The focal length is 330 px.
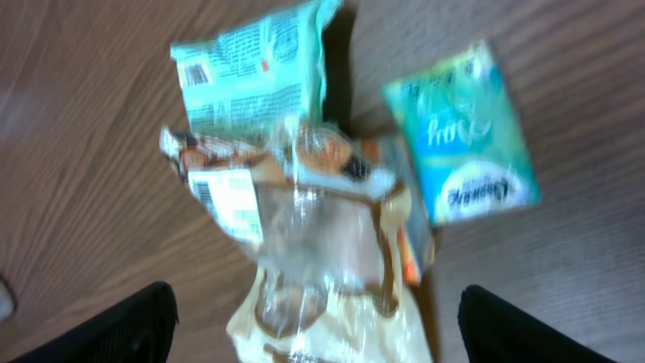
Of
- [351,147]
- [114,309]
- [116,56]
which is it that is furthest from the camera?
[116,56]

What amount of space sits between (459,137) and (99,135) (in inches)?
11.68

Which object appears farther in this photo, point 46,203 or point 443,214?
point 46,203

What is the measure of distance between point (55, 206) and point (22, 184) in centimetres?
5.9

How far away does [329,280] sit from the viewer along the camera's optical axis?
0.192m

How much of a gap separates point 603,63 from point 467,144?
0.219 ft

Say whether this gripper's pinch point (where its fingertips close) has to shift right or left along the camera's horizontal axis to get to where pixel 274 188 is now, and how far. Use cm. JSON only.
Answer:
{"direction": "left", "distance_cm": 2.2}

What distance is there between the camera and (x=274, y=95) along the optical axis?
7.02 inches

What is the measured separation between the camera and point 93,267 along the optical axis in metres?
0.351

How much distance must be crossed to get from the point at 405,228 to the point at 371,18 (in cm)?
11.0

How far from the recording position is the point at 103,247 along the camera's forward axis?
1.091ft

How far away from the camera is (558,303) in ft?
0.558

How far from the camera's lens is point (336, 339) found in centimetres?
20.0

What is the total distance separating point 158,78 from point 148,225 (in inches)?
5.16

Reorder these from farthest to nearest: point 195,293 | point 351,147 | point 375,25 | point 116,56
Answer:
point 195,293 > point 116,56 > point 375,25 > point 351,147

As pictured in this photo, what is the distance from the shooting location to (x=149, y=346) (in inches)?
3.25

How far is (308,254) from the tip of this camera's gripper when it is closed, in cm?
8.7

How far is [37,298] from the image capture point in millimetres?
428

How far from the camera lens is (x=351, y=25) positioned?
177 millimetres

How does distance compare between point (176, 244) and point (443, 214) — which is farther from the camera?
point (176, 244)

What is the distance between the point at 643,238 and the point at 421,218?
3.90 inches

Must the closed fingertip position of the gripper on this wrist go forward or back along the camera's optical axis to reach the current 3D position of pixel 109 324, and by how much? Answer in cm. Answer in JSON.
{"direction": "back", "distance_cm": 2.8}

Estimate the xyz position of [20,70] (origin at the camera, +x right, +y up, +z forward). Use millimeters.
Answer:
(-287, 106, 311)

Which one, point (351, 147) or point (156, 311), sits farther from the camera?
point (351, 147)

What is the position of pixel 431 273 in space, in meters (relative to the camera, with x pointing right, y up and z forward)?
(0.067, -0.056, 0.195)

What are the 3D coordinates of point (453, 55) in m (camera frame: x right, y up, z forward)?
(0.066, 0.061, 0.161)

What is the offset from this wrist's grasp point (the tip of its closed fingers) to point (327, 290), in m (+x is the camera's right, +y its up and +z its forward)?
(0.005, -0.032, 0.102)
